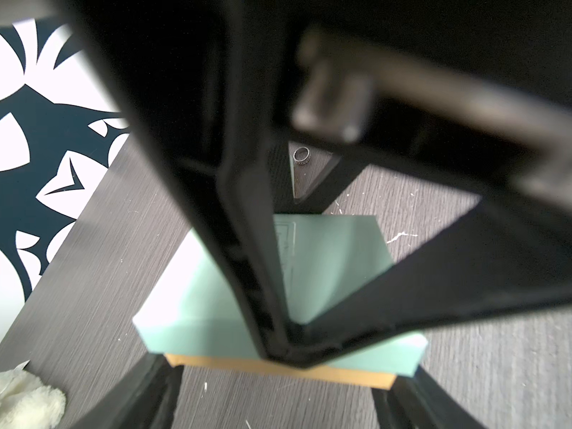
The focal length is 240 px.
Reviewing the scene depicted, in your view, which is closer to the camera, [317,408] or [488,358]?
[488,358]

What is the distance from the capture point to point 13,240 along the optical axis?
433 millimetres

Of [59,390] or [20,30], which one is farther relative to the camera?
[20,30]

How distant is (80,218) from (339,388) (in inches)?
22.54

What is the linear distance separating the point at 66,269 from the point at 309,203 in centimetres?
54.1

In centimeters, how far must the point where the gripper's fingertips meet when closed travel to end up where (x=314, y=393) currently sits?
14.7

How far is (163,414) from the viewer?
79 mm

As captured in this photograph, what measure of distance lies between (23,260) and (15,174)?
0.159 m

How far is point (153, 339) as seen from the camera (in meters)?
0.068

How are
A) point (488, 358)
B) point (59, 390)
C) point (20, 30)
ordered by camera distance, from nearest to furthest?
1. point (488, 358)
2. point (59, 390)
3. point (20, 30)

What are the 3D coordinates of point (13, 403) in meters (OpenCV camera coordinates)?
(-0.324, 0.209, 0.271)

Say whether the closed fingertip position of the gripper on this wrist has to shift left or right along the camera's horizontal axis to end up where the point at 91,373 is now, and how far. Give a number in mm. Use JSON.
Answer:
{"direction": "left", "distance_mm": 250}

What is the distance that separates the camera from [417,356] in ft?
0.217

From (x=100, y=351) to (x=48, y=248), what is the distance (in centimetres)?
31.9

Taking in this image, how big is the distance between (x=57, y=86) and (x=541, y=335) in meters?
0.765

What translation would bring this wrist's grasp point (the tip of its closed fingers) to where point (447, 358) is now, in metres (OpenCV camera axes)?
(0.123, 0.051, 0.090)

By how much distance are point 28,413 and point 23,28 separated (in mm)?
584

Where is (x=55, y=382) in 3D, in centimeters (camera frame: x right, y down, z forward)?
(-32.3, 22.0, 32.3)

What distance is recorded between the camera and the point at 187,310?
0.066 m

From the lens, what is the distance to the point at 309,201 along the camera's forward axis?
0.331 feet

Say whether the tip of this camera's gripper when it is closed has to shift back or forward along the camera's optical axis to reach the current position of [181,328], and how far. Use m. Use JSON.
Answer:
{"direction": "back", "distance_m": 0.032}

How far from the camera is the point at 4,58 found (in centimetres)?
38.5

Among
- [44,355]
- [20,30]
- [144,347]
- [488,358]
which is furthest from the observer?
[20,30]

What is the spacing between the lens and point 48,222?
0.472 m

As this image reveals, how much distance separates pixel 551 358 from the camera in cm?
17.0

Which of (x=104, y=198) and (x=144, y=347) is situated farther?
(x=104, y=198)

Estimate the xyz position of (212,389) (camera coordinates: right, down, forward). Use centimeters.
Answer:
(-7.4, 16.2, 23.9)
